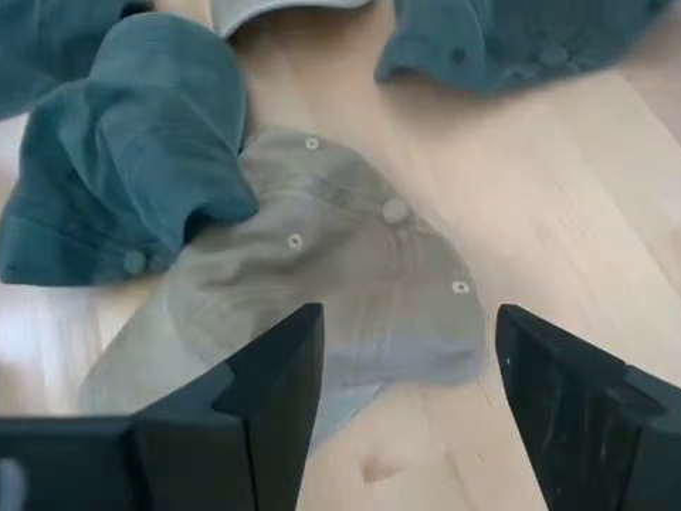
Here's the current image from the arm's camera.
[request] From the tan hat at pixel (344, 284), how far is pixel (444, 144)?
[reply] 11.7 centimetres.
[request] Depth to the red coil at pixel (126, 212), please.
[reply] Not found.
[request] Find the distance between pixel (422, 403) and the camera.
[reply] 24.5 centimetres.
